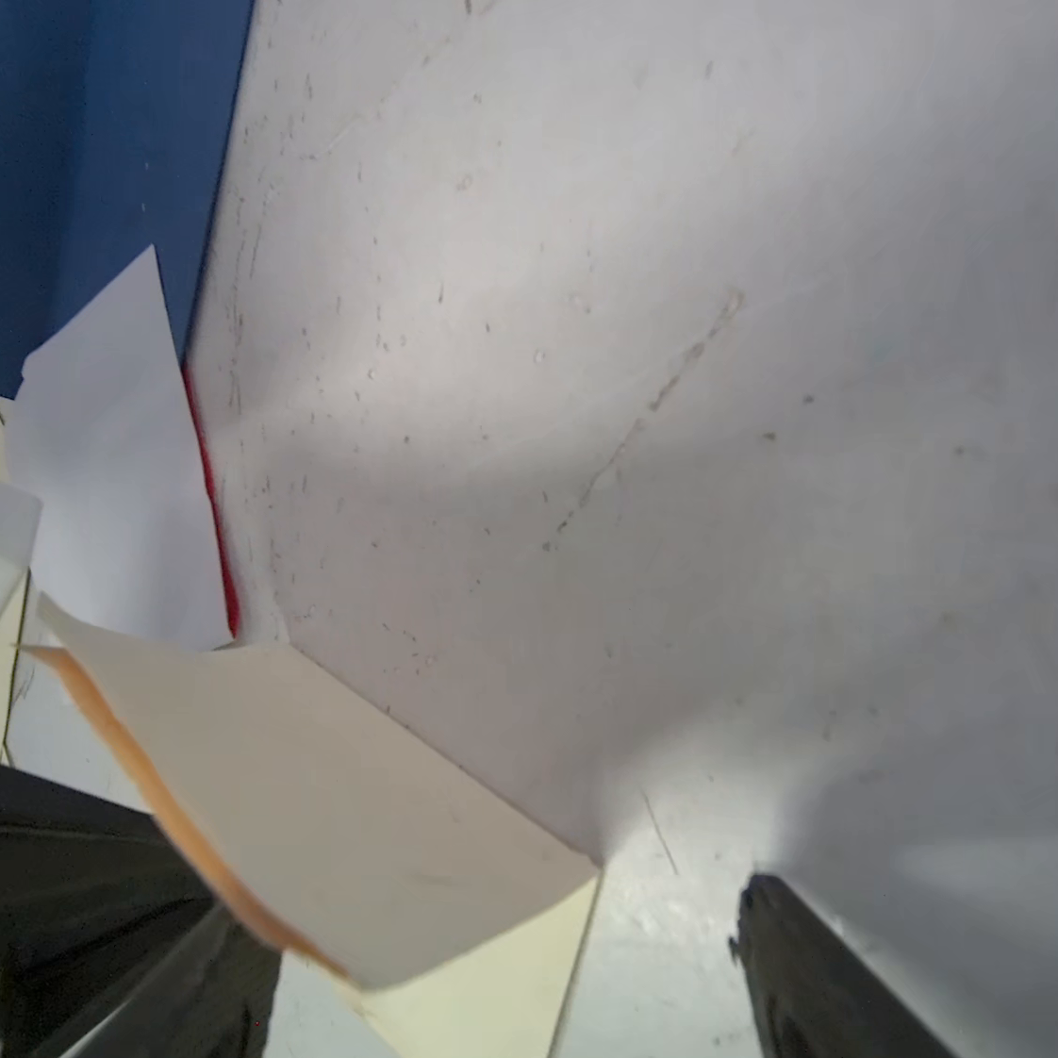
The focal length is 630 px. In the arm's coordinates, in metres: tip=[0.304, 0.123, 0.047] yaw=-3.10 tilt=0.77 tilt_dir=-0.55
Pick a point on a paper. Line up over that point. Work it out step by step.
Paper: at (100, 438)
Where the gripper would land: (617, 825)
Offset right in the picture ≈ -0.227 m
Offset up in the picture ≈ 0.081 m
Picture right, in the arm's axes = (cos(yaw), sin(yaw)) = (cos(-3.10), sin(-3.10)) = (-0.999, -0.042)
Picture up, in the arm's axes = (-sin(yaw), cos(yaw)) = (0.042, -0.999)
Move = offset right × picture right + offset up × picture up = -0.227 × (-0.999, -0.042) + 0.081 × (0.042, -0.999) = (0.230, -0.071) m
Target = tip + move = (0.304, 0.123) + (0.230, -0.071) = (0.534, 0.052) m
Length of the move = √(0.230² + (-0.071)²) = 0.241 m
Already lined up (within 0.02 m)? 0.241 ≥ 0.02, so no
